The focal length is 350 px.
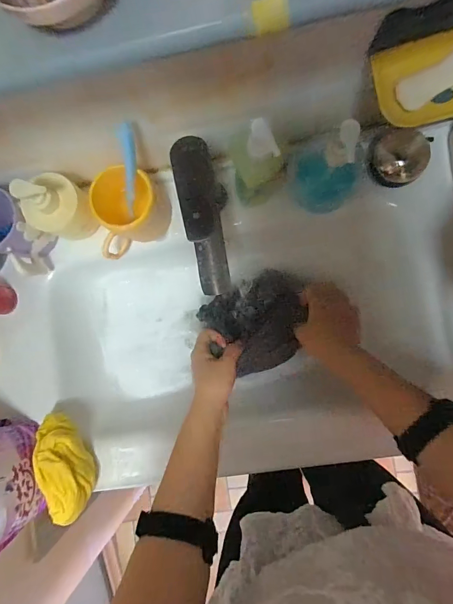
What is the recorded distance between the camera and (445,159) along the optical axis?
50.9 centimetres

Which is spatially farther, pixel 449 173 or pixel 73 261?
pixel 73 261

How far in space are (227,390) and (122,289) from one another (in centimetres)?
30.7

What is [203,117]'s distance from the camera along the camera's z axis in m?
0.464

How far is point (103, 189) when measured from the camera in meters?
0.474

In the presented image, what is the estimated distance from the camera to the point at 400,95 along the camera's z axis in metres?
0.364

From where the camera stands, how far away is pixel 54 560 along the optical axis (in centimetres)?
73.7

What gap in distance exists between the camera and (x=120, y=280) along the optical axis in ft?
2.120

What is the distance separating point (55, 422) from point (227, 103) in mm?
511

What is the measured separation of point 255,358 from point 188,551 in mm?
252

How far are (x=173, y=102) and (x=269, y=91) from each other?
0.123 m

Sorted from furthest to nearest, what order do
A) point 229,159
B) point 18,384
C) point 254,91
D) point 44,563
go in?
point 44,563, point 18,384, point 229,159, point 254,91

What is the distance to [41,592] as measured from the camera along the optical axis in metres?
0.698

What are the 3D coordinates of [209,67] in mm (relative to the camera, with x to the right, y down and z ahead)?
(-21, -291, 432)

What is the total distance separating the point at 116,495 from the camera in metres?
0.915

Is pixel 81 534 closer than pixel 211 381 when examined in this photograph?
No

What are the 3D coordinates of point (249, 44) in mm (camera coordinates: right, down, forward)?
(27, -302, 410)

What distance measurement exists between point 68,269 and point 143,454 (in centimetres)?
33.9

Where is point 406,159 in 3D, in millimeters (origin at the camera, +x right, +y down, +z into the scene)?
(241, -192, 468)

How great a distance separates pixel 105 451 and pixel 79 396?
10.0cm

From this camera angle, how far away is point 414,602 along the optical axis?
0.242m

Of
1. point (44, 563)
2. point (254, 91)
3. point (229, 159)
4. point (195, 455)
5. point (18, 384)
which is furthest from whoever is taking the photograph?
point (44, 563)

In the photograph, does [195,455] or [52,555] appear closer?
[195,455]
